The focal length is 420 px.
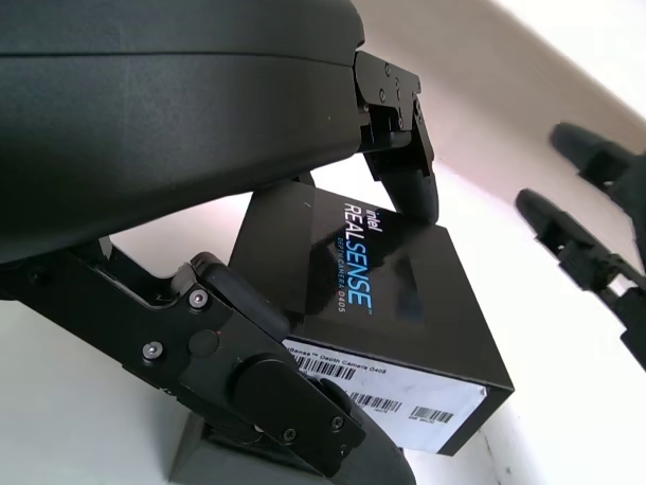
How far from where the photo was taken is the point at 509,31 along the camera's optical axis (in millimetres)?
475

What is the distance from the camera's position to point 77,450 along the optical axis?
141mm

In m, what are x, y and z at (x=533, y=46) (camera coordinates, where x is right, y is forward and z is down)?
(0.249, 0.486, -0.233)

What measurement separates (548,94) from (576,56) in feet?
0.164

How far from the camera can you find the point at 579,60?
0.497 meters

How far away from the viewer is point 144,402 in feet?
0.534

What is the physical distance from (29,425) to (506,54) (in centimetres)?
55.6

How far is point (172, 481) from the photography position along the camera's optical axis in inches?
5.81

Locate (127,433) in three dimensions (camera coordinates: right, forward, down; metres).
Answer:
(-0.072, 0.152, 0.070)

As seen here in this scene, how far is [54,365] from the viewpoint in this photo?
6.10 inches

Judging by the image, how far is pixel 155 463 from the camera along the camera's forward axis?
15.0 centimetres

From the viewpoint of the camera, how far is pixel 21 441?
135mm

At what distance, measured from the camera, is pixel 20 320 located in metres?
0.160

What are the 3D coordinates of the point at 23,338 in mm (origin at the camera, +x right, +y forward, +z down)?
(-113, 156, 36)
